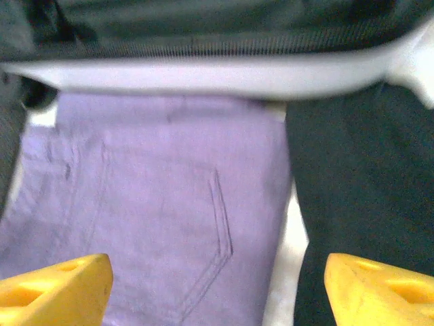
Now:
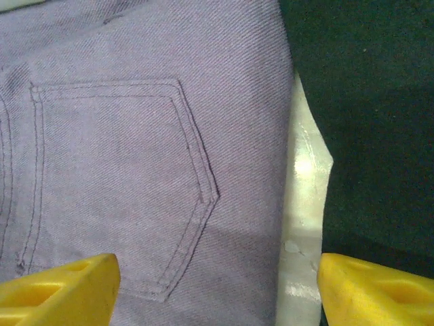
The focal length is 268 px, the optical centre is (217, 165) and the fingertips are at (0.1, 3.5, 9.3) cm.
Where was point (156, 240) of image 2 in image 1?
[180, 276]
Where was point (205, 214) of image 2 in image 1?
[220, 263]
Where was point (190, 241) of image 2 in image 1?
[206, 281]
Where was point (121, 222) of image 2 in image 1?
[155, 259]
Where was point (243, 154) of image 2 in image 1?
[252, 228]
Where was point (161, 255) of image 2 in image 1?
[181, 289]
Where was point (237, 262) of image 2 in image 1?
[237, 300]
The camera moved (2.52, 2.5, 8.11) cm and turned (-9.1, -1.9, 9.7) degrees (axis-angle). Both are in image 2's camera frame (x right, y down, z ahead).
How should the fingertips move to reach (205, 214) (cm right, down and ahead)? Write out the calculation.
Match in image 1: (220, 263)
Lens distortion: small
With the camera's turn undone = (220, 263) rotated by (9.1, 1.9, -9.7) degrees = (241, 215)
Shift in x = 241 - 205 = 36 px
Pixels from centre = 241 - 217 = 24 px
Depth = (focal length * move right - pixels from centre * move ahead) / shift = (268 * 2.52 - 24 * 8.11) / 36 = (675.36 - 194.64) / 36 = 480.72 / 36 = 13.4 cm
Right of the camera = (x - centre x) * depth / focal length = (205 - 217) * 13.4 / 268 = -0.6 cm
Down from the camera = (y - centre y) * depth / focal length = (214 - 165) * 13.4 / 268 = 2.5 cm
From the fingertips = (right, down, depth) - fingertips = (-0.6, 2.5, 13.4) - (0.1, 3.5, 9.3) = (-0.7, -1.0, 4.1) cm
Is that point where the fingertips would close? no
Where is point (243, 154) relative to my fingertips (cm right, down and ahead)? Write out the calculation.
Match in image 1: (252, 228)
Lens distortion: small
With the camera's turn undone = (252, 228) rotated by (9.1, 1.9, -9.7) degrees = (267, 177)
Shift in x = 267 - 243 = 24 px
Pixels from centre = 267 - 217 = 50 px
Depth = (focal length * move right - pixels from centre * move ahead) / shift = (268 * 2.52 - 50 * 8.11) / 24 = (675.36 - 405.5) / 24 = 269.86 / 24 = 11.2 cm
Right of the camera = (x - centre x) * depth / focal length = (243 - 217) * 11.2 / 268 = 1.1 cm
Down from the camera = (y - centre y) * depth / focal length = (154 - 165) * 11.2 / 268 = -0.5 cm
From the fingertips = (right, down, depth) - fingertips = (1.1, -0.5, 11.2) - (0.1, 3.5, 9.3) = (1.0, -4.0, 1.9) cm
Is that point where the fingertips would close? no
